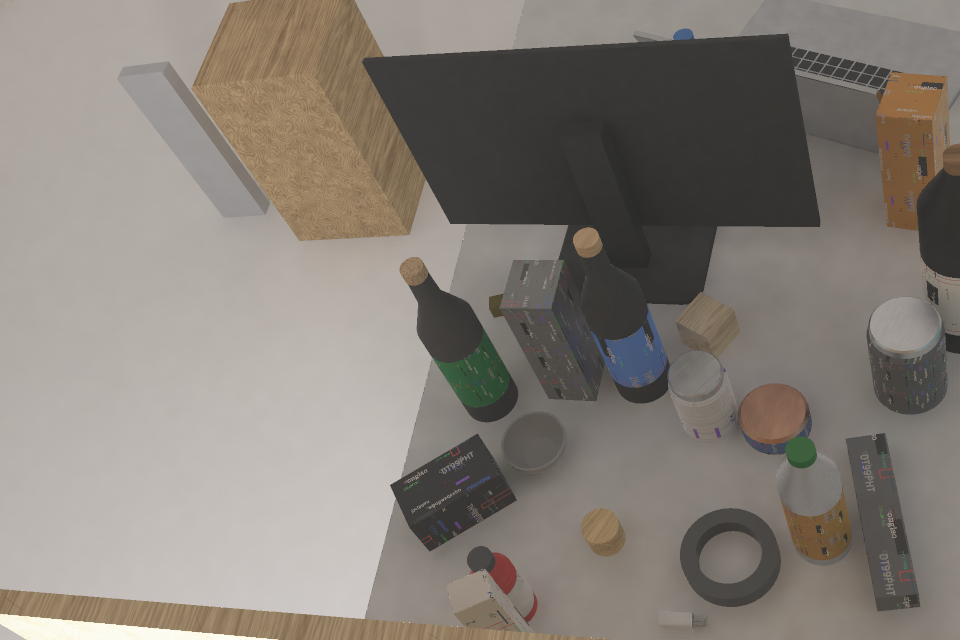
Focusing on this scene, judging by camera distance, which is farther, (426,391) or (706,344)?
(426,391)

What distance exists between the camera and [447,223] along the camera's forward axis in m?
3.101

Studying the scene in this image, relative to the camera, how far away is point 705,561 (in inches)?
55.40

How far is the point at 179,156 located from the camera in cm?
320.0

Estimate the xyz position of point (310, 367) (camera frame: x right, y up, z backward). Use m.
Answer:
(-0.420, -0.118, -2.972)

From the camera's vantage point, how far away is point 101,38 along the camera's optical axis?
13.667 ft

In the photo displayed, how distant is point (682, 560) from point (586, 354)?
29.6cm

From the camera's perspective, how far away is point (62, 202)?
12.129 feet

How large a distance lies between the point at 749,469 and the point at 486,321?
0.453 metres

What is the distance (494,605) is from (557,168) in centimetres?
59.9

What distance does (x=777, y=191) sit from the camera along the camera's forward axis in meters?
1.503

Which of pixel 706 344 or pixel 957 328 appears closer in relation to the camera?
pixel 957 328

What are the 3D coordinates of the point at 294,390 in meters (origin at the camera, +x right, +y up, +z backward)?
(-0.455, -0.173, -2.946)

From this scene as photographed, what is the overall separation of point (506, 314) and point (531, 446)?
211 mm

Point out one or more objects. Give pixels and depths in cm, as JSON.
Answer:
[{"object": "monitor", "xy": [613, 145], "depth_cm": 151.5}]

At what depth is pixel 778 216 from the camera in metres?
1.543

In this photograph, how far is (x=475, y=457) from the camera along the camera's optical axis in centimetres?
150.9

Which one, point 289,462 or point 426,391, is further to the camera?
point 289,462
